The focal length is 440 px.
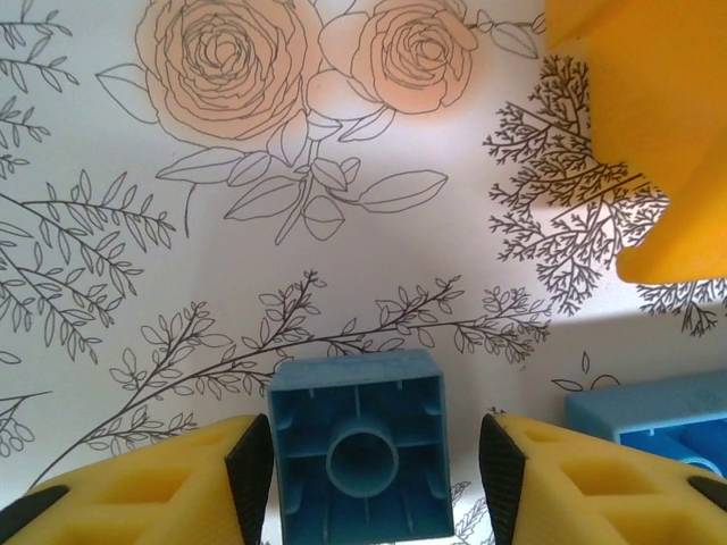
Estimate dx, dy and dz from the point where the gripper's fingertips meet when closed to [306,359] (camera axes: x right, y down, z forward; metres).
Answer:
(-0.016, -0.015, 0.008)

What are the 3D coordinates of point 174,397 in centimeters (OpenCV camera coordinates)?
(-4.4, 2.9, 10.1)

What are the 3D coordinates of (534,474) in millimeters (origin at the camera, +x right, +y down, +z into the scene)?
(25, 30, 65)

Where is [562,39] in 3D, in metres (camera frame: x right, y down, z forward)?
(0.044, -0.052, 0.098)

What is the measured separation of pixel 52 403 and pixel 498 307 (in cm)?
10.4

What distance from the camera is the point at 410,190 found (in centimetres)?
10.0

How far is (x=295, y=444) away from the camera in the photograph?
0.286ft

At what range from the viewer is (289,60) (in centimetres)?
9.7

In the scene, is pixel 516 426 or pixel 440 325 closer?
pixel 516 426

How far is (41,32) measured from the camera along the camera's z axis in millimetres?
95

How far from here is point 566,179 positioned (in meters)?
0.10

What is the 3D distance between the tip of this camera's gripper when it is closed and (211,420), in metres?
0.04

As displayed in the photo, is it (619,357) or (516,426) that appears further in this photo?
(619,357)

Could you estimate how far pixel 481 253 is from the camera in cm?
10.2

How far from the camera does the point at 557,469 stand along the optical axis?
66 millimetres

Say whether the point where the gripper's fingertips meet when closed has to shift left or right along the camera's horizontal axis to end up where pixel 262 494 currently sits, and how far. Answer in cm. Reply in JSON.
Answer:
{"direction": "left", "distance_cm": 2.3}

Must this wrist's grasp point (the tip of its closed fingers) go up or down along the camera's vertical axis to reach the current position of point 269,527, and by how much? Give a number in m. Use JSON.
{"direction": "down", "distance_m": 0.026}

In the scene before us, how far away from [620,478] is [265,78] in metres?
0.10

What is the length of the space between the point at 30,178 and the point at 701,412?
0.480ft

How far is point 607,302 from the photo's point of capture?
0.342ft

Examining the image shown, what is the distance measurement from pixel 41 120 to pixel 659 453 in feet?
0.48

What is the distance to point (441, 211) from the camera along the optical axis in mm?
101

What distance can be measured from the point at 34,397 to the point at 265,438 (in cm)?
5.6

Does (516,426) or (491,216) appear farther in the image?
(491,216)
